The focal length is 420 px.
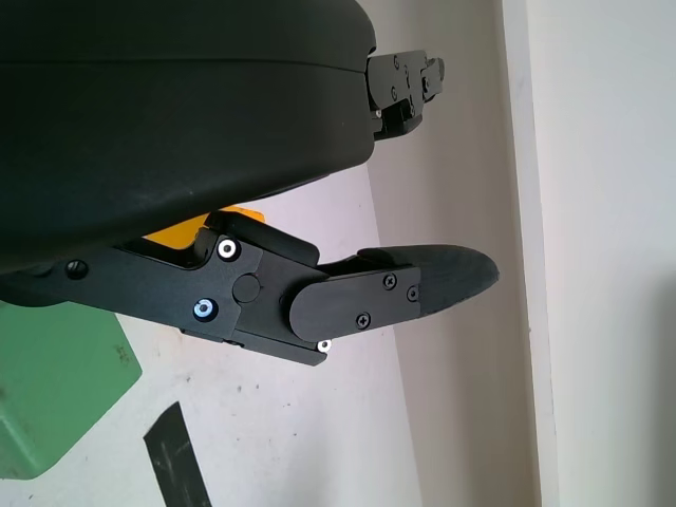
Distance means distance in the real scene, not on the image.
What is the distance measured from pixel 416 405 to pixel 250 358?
0.507 m

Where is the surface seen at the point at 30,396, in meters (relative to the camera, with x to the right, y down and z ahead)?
(-0.085, 0.040, 0.113)

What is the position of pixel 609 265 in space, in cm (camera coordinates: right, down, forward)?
(38.9, 2.1, 58.7)

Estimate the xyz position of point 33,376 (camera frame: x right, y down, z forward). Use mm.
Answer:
(-85, 35, 114)

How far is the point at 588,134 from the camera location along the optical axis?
54.7 cm

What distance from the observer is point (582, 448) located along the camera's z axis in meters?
0.678

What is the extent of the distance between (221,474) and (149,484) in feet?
0.201

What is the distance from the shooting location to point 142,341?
0.673ft

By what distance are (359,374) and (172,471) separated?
33.9cm

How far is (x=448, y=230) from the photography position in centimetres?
62.8

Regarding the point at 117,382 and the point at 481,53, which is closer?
the point at 117,382

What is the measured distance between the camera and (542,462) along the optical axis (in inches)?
24.79

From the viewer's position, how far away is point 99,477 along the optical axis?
17.4cm

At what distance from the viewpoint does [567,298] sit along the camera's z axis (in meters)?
0.616

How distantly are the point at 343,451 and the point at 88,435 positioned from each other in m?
0.340

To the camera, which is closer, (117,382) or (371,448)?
(117,382)

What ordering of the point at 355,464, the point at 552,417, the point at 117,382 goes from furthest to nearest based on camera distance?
1. the point at 552,417
2. the point at 355,464
3. the point at 117,382

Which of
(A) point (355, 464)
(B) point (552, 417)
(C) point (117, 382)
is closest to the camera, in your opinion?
(C) point (117, 382)

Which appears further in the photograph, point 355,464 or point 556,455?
point 556,455

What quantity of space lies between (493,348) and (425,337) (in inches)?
4.24

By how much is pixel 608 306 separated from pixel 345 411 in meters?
0.422

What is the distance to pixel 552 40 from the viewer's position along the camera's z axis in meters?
0.527

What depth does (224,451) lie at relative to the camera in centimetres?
25.8
